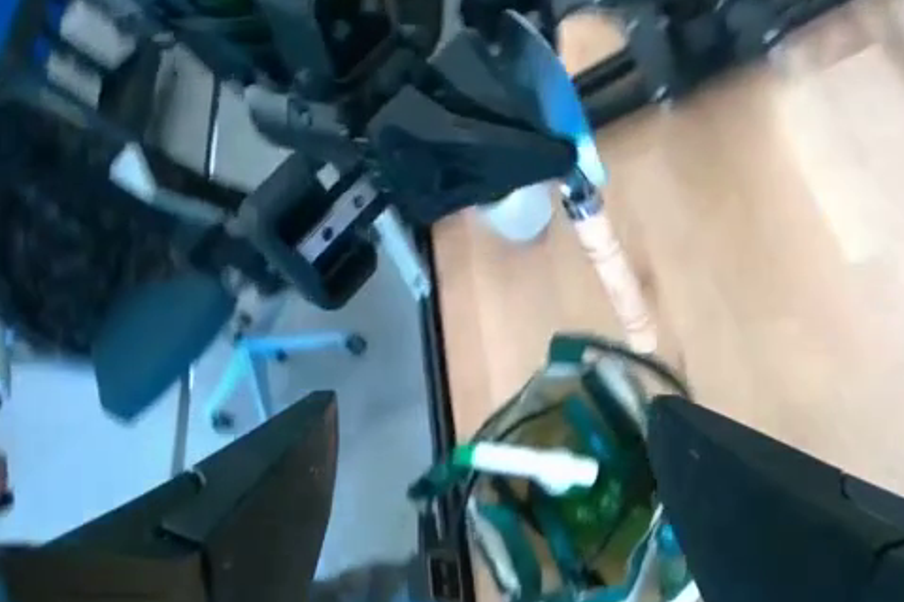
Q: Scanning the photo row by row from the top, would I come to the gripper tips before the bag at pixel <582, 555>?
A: Yes.
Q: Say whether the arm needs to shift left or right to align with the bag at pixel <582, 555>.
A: Confirmed: right.
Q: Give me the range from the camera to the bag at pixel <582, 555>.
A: I'd say 39.8 cm.
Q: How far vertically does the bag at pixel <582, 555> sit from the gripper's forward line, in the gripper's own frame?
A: Jog 23.0 cm down.
